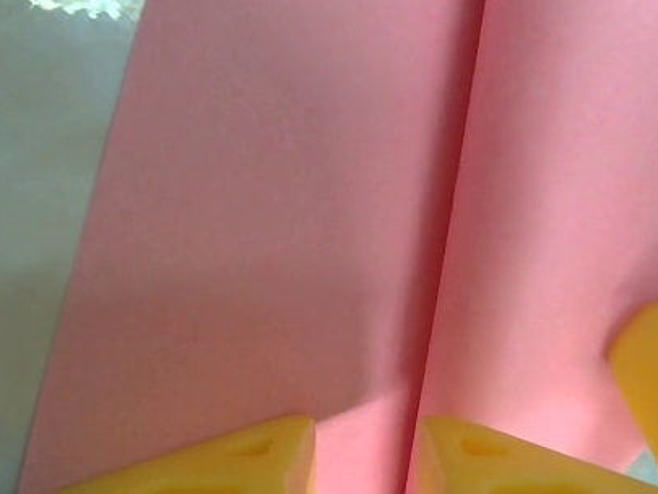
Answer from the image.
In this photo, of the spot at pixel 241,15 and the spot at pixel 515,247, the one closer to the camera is the spot at pixel 241,15.
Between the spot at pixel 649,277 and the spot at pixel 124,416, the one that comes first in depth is the spot at pixel 124,416.
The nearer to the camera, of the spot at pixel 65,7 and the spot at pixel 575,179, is the spot at pixel 65,7.
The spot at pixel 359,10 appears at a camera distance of 0.07 m.
